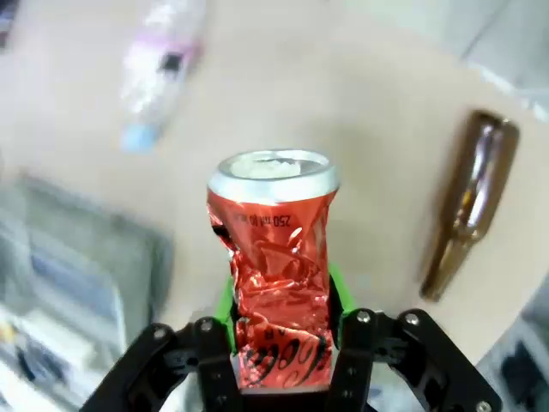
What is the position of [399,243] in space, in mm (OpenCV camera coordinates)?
(127, 32, 303)

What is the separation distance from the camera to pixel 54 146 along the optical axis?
0.33 m

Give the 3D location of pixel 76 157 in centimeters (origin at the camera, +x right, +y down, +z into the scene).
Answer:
(-24.6, -6.8, 32.9)

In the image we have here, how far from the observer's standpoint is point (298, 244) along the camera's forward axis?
11.7cm

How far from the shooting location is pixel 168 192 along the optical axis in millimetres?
324

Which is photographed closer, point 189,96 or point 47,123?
point 189,96

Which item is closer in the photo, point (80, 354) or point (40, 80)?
point (40, 80)

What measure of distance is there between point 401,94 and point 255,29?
5.78 inches

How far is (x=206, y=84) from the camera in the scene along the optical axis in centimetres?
27.8

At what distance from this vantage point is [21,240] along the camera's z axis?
0.24 meters

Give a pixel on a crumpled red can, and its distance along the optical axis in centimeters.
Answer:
(273,258), 11.8 centimeters

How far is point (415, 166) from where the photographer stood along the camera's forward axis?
275mm

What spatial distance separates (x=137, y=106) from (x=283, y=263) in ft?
0.87

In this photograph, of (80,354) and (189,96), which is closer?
(189,96)

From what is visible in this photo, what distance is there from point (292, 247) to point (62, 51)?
38.0 cm

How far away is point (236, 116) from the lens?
0.29 metres

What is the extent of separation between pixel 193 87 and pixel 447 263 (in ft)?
0.98

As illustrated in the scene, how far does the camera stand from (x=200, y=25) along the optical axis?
0.846ft
